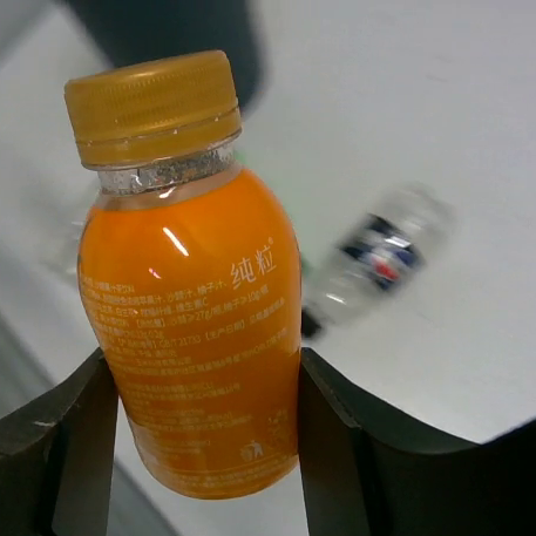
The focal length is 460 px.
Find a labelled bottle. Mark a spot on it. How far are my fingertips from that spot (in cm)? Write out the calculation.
Where the fingertips would meet: pixel (207, 357), depth ≈ 14.9 cm
Labelled bottle: pixel (407, 228), depth ≈ 35.7 cm
Forward = object depth - fingertip depth = 35.7 - 14.9 = 20.8 cm
Right of the fingertips ≈ 15.3 cm
Down from the fingertips ≈ -6.7 cm
Distance = sqrt(forward^2 + right^2 + down^2) = sqrt(20.8^2 + 15.3^2 + (-6.7)^2) = 26.7 cm
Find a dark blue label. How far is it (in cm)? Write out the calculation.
Position in the image: (388, 257)
Opposite edges: (360, 230), (406, 275)
Size in pixels = sqrt((406 - 360)^2 + (275 - 230)^2) = 64 px
Physical size ≈ 5.0 cm
Depth = focal length * physical size / size in pixels = 460 * 5.0 / 64 = 35.9 cm
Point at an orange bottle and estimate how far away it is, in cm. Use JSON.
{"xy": [190, 276], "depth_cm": 10.0}
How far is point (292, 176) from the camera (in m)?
0.469
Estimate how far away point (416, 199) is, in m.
0.364
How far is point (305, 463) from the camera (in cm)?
12.1
